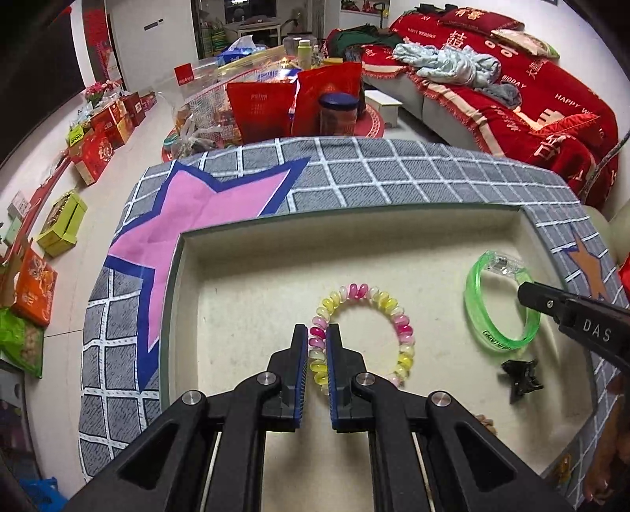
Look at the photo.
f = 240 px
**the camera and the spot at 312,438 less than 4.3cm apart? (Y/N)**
N

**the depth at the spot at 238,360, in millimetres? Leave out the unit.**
131

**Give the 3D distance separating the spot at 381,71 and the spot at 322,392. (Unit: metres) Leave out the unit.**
1.930

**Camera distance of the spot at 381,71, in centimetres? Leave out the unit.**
126.7

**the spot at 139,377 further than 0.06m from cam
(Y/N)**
Y

